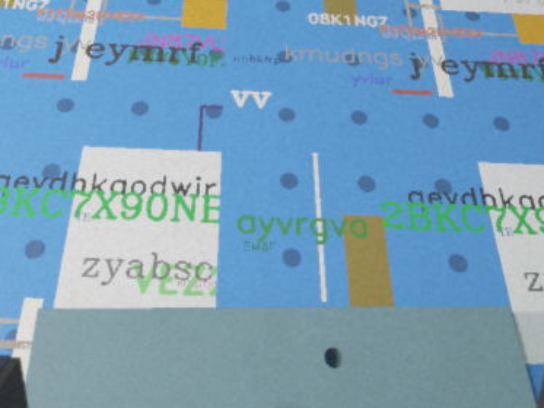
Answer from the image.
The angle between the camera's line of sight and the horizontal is 67 deg.
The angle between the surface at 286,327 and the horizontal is 0 deg.
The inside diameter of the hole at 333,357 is 0.008 m.
